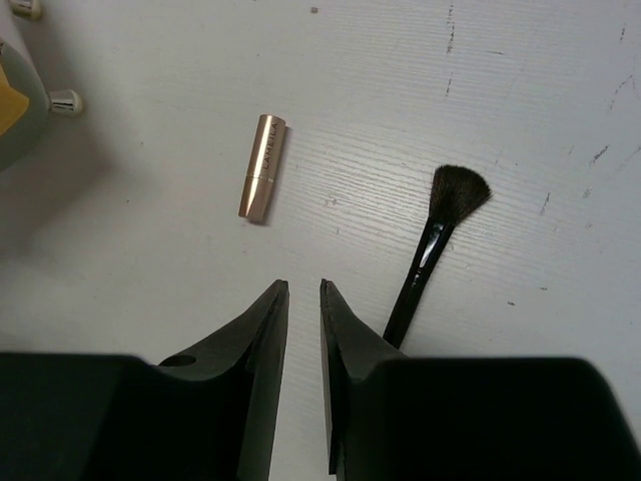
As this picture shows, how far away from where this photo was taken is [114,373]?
3.3 centimetres

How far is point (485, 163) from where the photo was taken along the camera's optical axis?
26.7 cm

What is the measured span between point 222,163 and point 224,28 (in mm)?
119

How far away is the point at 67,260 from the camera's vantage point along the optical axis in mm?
363

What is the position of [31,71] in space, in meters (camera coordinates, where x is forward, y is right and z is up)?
(0.320, -0.239, 0.144)

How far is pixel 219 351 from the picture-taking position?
0.082 meters

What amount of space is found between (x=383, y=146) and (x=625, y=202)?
0.519 ft

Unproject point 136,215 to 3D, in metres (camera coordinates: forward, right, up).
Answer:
(0.344, -0.162, 0.027)

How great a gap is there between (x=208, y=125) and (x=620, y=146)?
29.9 cm

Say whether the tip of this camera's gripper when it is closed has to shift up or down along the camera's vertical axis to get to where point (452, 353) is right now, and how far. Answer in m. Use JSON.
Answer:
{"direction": "down", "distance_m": 0.055}

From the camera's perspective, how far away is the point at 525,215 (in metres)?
0.257

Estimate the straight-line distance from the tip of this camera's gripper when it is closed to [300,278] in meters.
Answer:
0.148

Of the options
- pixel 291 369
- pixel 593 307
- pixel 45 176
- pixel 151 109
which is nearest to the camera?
pixel 593 307

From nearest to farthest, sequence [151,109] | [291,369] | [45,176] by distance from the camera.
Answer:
[291,369] → [151,109] → [45,176]

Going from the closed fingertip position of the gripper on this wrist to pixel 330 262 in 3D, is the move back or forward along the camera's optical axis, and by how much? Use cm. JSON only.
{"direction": "forward", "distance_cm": 14.2}

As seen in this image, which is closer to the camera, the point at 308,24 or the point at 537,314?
the point at 537,314

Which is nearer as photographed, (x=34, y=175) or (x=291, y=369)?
(x=291, y=369)

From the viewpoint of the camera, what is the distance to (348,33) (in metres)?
0.302

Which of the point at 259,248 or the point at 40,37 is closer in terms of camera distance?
the point at 259,248

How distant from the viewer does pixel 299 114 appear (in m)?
0.308

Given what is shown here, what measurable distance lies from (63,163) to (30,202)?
0.175ft

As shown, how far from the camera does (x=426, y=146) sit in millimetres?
279

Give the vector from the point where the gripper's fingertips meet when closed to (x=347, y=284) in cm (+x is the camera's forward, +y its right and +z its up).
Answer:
(13.7, 2.5, -1.1)

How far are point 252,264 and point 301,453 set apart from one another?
14.5cm

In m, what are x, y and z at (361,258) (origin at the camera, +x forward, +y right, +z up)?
(0.285, 0.029, -0.008)

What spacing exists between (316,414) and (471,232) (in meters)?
0.169

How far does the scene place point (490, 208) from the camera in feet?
0.864
